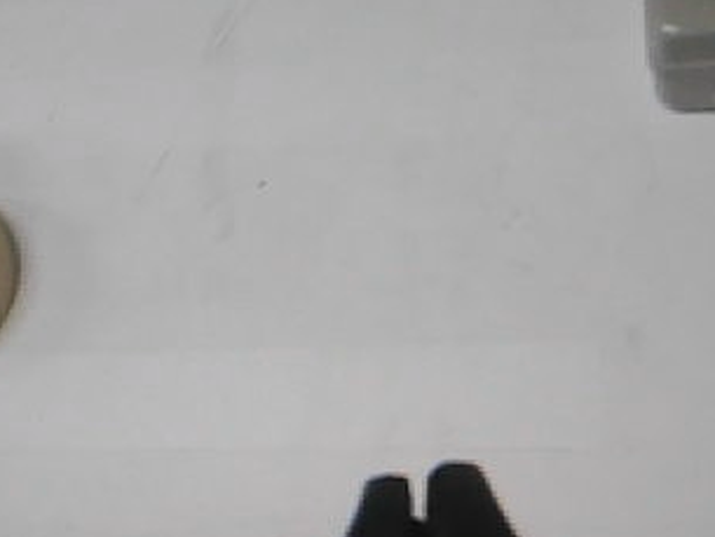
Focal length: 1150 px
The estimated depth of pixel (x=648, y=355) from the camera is 31.8 centimeters.
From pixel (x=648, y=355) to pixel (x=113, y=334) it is 16.0 centimeters.
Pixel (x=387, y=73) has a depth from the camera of 36.4 centimeters.
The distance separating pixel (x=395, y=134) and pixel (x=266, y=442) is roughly 10.1 centimeters.
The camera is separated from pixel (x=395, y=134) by 35.7 centimeters.
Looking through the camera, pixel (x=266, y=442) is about 33.7 centimeters away.
